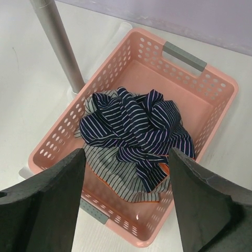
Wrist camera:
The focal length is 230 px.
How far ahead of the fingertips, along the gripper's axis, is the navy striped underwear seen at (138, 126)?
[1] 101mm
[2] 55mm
1
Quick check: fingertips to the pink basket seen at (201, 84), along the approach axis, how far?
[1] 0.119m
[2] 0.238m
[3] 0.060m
2
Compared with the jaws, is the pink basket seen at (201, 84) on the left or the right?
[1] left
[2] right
2
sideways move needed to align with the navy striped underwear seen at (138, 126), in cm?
1.4cm to the right
